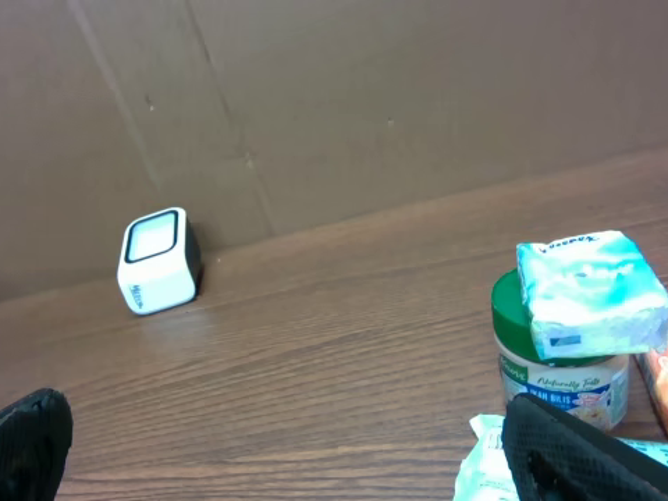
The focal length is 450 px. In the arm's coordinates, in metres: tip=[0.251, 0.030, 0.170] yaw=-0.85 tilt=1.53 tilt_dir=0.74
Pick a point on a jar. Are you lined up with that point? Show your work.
Jar: at (579, 384)
Going straight down, the gripper lands: below the image
Gap right in the image ≈ 0.109 m
Gap up in the image ≈ 0.096 m
Image right, in the arm's axes = (cos(yaw), sin(yaw)) = (cos(-0.85), sin(-0.85)) = (0.660, -0.751)
Image up, in the arm's axes = (-sin(yaw), cos(yaw)) = (0.751, 0.660)
Move = gap right × image right + gap up × image up = 0.109 × (0.660, -0.751) + 0.096 × (0.751, 0.660) = (0.144, -0.018) m
Target = tip + move = (0.251, 0.030) + (0.144, -0.018) = (0.395, 0.012) m
Length of the move = √(0.144² + (-0.018)²) = 0.145 m
Lined up (within 0.02 m)? 0.145 ≥ 0.02, so no
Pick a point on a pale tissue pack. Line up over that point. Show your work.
Pale tissue pack: at (594, 294)
Going straight down, the gripper lands: below the image
Gap right in the image ≈ 0.118 m
Gap up in the image ≈ 0.101 m
Image right, in the arm's axes = (cos(yaw), sin(yaw)) = (cos(-0.85), sin(-0.85)) = (0.660, -0.751)
Image up, in the arm's axes = (-sin(yaw), cos(yaw)) = (0.751, 0.660)
Move = gap right × image right + gap up × image up = 0.118 × (0.660, -0.751) + 0.101 × (0.751, 0.660) = (0.154, -0.022) m
Target = tip + move = (0.251, 0.030) + (0.154, -0.022) = (0.405, 0.008) m
Length of the move = √(0.154² + (-0.022)²) = 0.156 m
Lined up to begin with (within 0.02 m)? 0.156 ≥ 0.02, so no
